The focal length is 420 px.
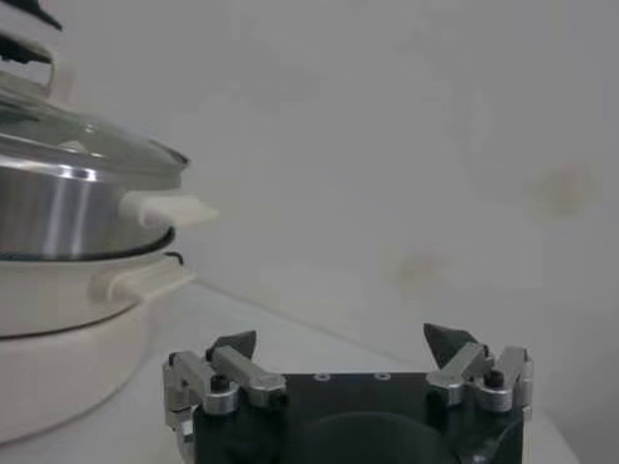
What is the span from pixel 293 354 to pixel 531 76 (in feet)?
1.59

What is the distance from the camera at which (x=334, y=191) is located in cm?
61.6

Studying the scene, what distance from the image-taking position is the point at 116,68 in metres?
0.69

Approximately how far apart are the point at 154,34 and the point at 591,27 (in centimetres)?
62.1

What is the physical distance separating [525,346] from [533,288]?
0.287ft

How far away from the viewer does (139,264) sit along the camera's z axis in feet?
1.06

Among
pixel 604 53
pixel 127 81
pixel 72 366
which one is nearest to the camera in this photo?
pixel 72 366

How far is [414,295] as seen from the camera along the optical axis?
2.004ft

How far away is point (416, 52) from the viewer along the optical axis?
563 millimetres

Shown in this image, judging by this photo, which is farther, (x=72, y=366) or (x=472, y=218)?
(x=472, y=218)

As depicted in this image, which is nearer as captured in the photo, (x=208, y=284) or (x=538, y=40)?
(x=538, y=40)

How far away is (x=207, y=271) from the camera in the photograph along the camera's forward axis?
685 millimetres

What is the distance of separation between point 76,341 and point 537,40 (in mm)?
610

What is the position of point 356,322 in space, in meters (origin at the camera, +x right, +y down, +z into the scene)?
(0.072, 0.139, 0.638)

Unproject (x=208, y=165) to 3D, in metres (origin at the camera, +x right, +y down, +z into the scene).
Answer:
(-0.160, -0.105, 0.668)

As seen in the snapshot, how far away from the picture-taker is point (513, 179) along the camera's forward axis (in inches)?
21.89

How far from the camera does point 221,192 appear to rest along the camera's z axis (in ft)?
2.16

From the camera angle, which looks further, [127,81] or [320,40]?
[127,81]

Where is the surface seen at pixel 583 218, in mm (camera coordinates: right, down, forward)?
(368, -18, 543)

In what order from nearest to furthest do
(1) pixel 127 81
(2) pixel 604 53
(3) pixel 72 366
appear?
(3) pixel 72 366 < (2) pixel 604 53 < (1) pixel 127 81

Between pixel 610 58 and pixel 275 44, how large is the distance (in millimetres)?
444

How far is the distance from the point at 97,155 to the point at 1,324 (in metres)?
0.12

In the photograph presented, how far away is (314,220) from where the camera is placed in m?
0.63
